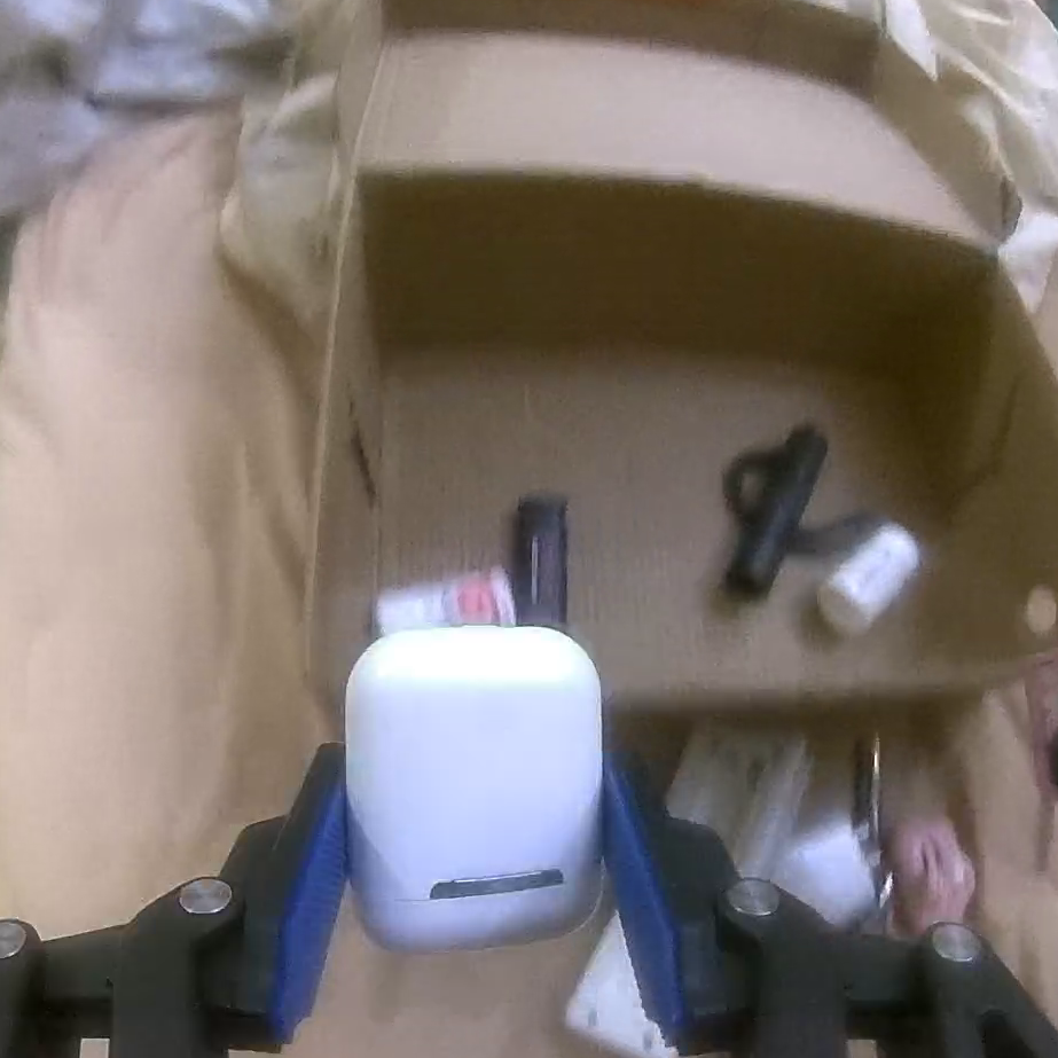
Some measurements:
Question: If the fingers spread to 0.022 meters, is the white rounded earbud case seen at (470, 726) too wide for them?
A. No
B. Yes
Answer: B.

Question: To get the small white bottle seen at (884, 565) over to the white rounded earbud case seen at (470, 726), would it have to move closer to the camera or farther from the camera?
A. farther
B. closer
Answer: B.

Question: Looking at the brown cardboard box seen at (655, 224), would the white rounded earbud case seen at (470, 726) have to come closer to the camera or go farther from it to end up there?
A. farther
B. closer
Answer: A.

Question: In the wrist camera image, does the brown cardboard box seen at (655, 224) need to be moved right or left to be at the white rounded earbud case seen at (470, 726)?
A. right
B. left
Answer: B.

Question: I'm trying to figure out the layout here. Is the small white bottle on the left or the right of the brown cardboard box seen at (655, 224) in the photo?
A. left
B. right
Answer: B.

Question: Picture-wise, does getting the small white bottle to the white rounded earbud case seen at (470, 726) require moving it down or up?
A. down
B. up
Answer: A.

Question: In the frame, which way do you look from the brown cardboard box seen at (655, 224) to find the white rounded earbud case seen at (470, 726): down or up?
A. down
B. up
Answer: A.

